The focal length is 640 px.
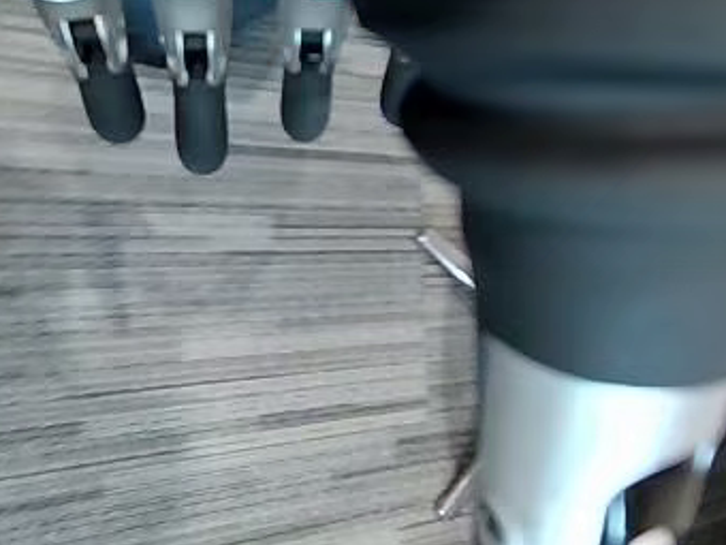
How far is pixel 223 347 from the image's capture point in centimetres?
62.6

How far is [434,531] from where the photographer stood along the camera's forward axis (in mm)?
771

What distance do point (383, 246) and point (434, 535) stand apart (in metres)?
0.34

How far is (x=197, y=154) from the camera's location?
169 mm

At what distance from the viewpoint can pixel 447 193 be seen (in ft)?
2.58

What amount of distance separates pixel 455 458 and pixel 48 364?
18.93 inches

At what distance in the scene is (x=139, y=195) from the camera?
0.58m

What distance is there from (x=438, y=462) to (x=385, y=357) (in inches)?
5.71

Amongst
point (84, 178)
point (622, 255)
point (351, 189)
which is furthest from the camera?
point (351, 189)

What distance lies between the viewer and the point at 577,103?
0.177 ft

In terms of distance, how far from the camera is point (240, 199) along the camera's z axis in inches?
25.12

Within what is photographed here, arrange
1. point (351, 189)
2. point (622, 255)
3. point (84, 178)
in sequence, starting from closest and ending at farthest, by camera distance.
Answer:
point (622, 255) → point (84, 178) → point (351, 189)

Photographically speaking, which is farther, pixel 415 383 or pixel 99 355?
pixel 415 383

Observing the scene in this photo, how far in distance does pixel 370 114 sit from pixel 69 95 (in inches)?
12.83

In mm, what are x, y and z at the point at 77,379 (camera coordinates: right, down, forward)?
(-252, 95, 540)

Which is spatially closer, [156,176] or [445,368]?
[156,176]

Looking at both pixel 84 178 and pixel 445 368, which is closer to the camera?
pixel 84 178

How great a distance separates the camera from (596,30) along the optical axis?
0.05 m

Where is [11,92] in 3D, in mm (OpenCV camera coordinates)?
(-298, -153, 512)

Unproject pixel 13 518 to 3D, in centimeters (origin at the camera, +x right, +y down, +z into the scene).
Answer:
(-29.3, 20.7, 50.7)

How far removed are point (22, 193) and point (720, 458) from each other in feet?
3.37

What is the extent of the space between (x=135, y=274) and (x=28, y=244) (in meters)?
0.10

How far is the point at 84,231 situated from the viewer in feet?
1.79
